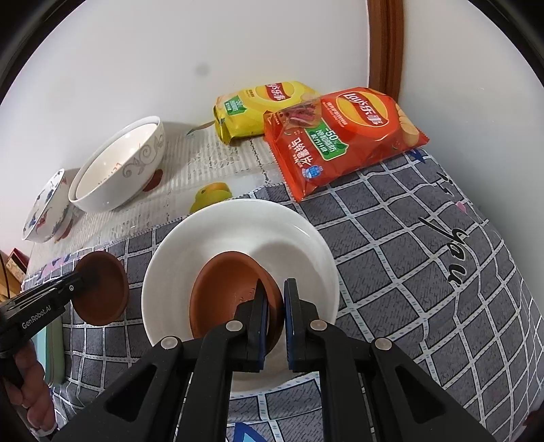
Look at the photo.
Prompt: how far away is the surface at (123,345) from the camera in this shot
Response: Its depth is about 145 millimetres.

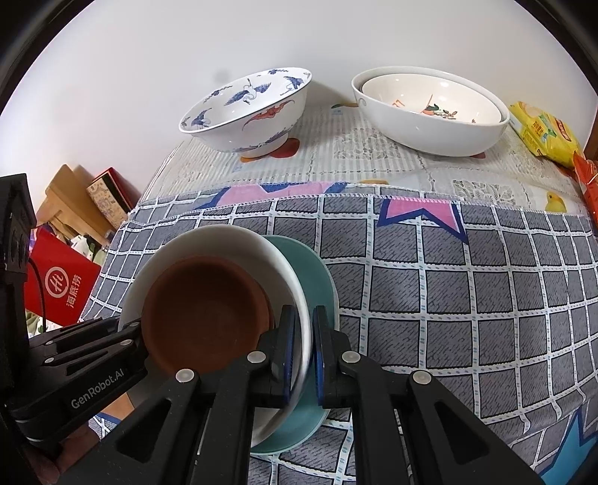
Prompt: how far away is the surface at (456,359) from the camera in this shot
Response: Its depth is about 119 millimetres.

